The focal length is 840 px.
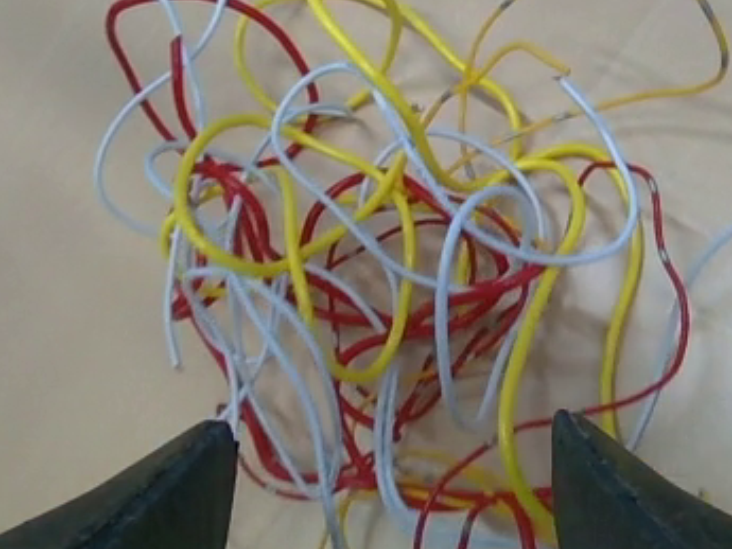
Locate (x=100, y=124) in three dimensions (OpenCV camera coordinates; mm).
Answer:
(-91, -51, 297)

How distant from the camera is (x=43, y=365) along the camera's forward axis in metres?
0.281

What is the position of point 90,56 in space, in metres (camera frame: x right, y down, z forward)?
(-0.097, -0.077, 0.308)

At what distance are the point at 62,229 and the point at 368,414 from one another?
14.3 cm

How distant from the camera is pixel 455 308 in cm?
19.6

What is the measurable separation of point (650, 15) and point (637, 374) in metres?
0.090

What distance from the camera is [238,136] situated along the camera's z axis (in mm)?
264

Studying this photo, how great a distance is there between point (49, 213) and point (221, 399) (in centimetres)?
10.5

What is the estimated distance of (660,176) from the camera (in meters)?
0.195

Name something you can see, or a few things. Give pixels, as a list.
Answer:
- cables [376,302]

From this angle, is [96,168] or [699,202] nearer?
[699,202]

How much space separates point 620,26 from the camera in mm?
210

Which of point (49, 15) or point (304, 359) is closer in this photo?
point (304, 359)

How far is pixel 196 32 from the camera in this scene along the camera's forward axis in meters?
0.285

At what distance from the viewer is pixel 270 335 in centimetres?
22.3

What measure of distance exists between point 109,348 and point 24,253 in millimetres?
58

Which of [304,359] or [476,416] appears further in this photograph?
[304,359]

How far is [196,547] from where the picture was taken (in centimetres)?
12.4
